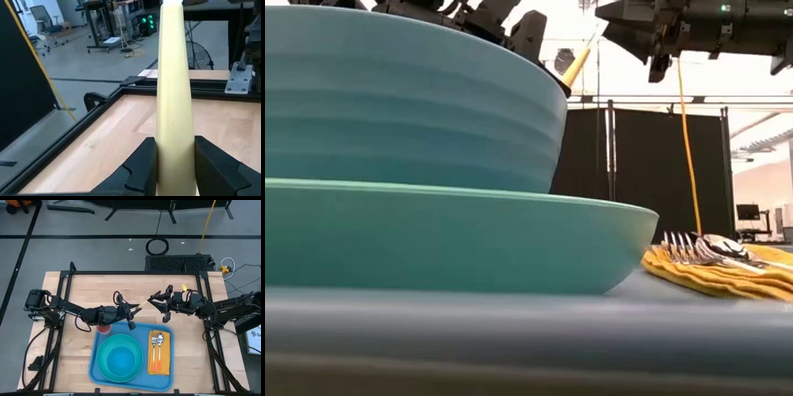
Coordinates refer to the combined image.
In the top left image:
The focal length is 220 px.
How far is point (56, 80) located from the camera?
3.675m

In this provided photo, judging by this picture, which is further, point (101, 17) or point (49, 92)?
point (101, 17)

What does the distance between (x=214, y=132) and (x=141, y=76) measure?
327mm

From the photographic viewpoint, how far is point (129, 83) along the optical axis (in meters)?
0.647

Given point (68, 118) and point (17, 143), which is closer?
point (17, 143)

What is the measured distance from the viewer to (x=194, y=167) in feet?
0.308

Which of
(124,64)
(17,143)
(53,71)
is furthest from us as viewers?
(53,71)

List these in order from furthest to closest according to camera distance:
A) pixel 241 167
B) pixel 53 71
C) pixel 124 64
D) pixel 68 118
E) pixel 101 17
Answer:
pixel 101 17 > pixel 53 71 > pixel 124 64 > pixel 68 118 > pixel 241 167

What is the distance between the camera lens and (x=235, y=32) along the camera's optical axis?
83.8 centimetres

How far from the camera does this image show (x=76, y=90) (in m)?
3.101

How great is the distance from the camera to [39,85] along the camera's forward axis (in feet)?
7.894

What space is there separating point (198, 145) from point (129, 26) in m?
4.957

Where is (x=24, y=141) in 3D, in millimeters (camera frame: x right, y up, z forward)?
(-1032, -428, 2202)

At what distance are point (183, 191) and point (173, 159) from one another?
15mm

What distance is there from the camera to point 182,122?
10.1 cm

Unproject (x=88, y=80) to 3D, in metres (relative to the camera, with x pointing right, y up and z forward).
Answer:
(-0.606, 0.257, 3.322)

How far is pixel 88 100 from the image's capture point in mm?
612

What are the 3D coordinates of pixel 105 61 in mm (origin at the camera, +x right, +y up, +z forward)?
(-431, 648, 3996)

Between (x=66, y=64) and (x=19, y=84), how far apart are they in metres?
2.202

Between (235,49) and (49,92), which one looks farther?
(49,92)

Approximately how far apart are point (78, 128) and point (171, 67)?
1.376 ft

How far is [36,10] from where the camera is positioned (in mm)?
5603

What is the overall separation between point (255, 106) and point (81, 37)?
18.361 ft
